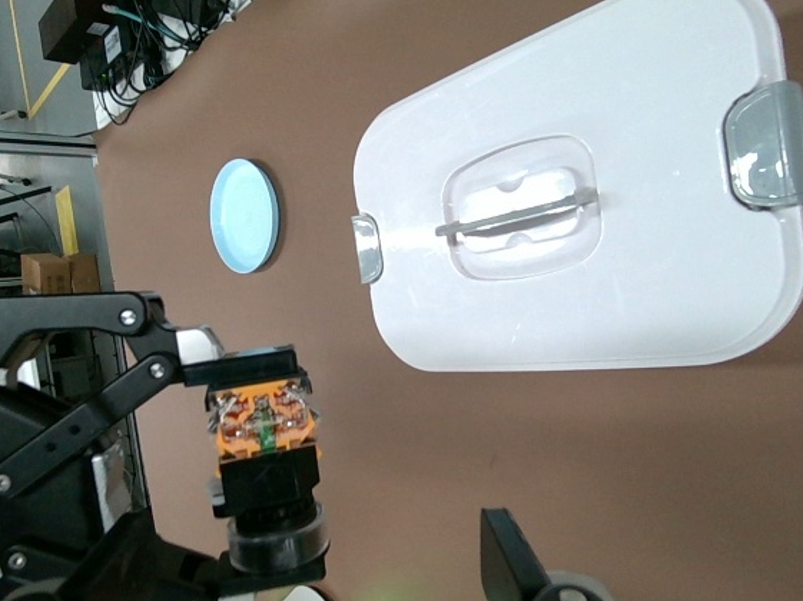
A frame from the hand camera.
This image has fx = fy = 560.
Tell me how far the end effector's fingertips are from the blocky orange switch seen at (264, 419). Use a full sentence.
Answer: The blocky orange switch seen at (264, 419) is located 3.7cm from the end effector's fingertips.
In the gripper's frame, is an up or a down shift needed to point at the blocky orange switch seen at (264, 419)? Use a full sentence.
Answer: In the tool frame, the vertical direction toward the blocky orange switch seen at (264, 419) is up.
